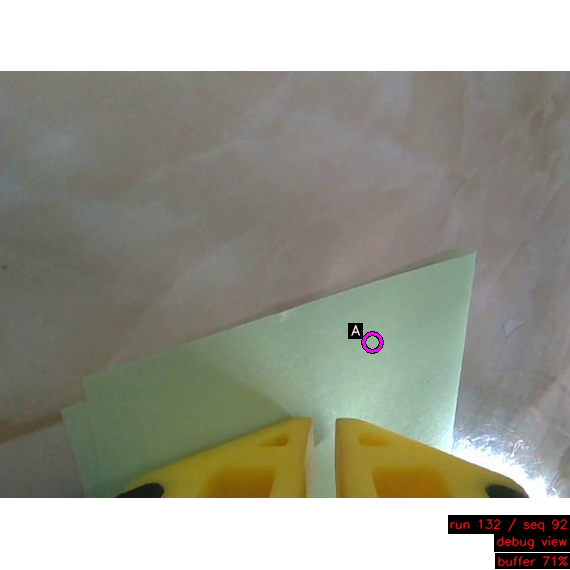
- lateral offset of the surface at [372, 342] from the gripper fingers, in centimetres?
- 1cm to the right.
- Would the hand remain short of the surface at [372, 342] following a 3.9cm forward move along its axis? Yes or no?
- No.
